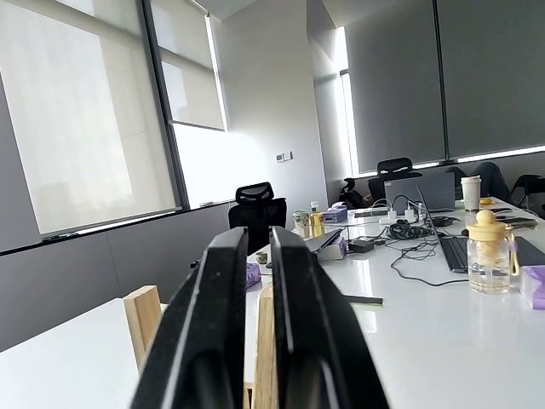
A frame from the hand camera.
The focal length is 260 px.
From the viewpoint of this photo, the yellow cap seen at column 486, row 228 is 0.57 m away.
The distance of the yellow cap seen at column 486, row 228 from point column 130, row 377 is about 0.80 m.
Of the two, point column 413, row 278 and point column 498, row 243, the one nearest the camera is point column 498, row 243.
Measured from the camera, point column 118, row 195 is 1.72 m away.
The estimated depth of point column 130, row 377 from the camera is 0.50 m.
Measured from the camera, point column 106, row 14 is 1.71 m away.
